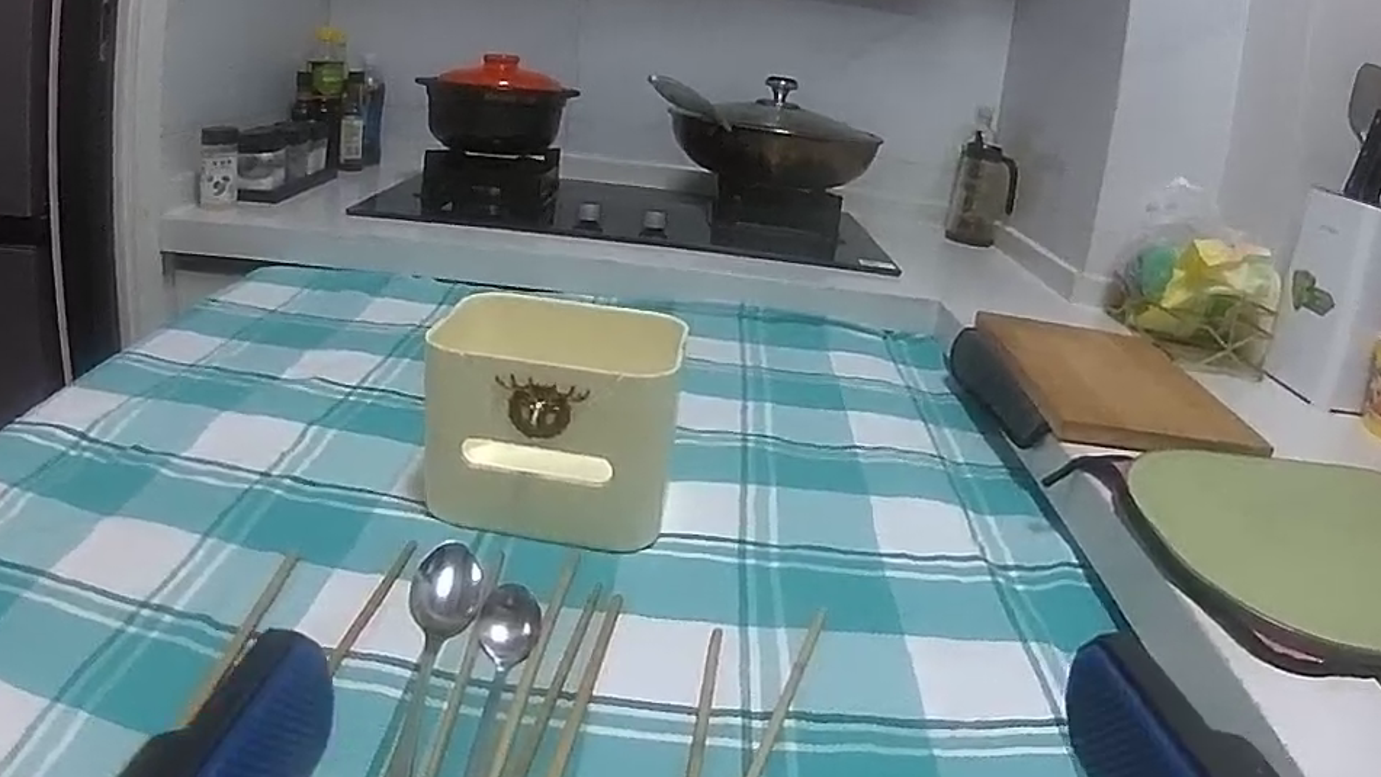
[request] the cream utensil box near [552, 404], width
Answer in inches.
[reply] 6.1 in.
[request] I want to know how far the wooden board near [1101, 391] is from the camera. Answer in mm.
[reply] 737 mm.
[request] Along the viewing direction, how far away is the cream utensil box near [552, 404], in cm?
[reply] 52.7 cm.
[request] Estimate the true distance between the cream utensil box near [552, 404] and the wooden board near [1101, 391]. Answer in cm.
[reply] 49.3 cm.
